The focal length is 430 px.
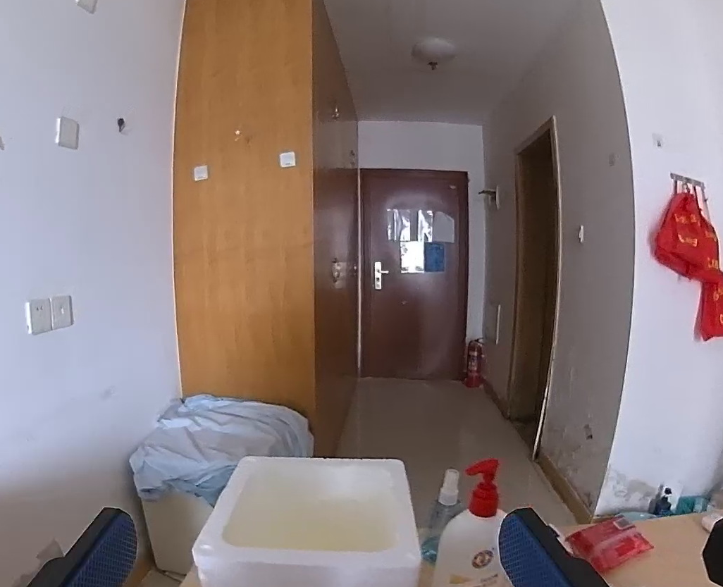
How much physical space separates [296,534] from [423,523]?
1520 mm

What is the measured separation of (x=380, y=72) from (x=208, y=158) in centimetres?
182.5

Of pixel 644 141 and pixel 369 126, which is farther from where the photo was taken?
pixel 369 126

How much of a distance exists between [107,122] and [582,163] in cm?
202.8

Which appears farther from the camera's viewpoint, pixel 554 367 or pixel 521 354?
pixel 521 354

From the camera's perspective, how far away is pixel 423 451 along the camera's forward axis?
249.7cm

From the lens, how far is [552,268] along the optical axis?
255.0 centimetres

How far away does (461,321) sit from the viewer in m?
4.077

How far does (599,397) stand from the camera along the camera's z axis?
1.685 metres

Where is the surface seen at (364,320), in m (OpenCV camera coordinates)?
(0.030, 0.254, 4.126)

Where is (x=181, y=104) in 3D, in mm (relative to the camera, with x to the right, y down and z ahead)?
(-721, -840, 1615)

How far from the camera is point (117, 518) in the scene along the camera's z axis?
0.082 meters

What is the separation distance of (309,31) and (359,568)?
1.865 m

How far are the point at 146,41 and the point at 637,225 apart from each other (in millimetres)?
1974

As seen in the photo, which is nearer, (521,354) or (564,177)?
(564,177)

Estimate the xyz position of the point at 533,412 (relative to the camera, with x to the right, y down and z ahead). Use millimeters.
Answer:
(1277, 815, 2929)

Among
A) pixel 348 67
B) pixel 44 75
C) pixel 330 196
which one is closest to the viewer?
pixel 44 75

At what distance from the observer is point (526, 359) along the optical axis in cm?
295.2

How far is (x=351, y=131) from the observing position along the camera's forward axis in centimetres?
316.6

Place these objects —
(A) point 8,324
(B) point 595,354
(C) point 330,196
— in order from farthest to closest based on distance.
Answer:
(C) point 330,196 → (B) point 595,354 → (A) point 8,324

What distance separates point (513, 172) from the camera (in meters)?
3.104

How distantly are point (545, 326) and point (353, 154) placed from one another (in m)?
1.953

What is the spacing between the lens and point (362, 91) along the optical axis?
3291 mm
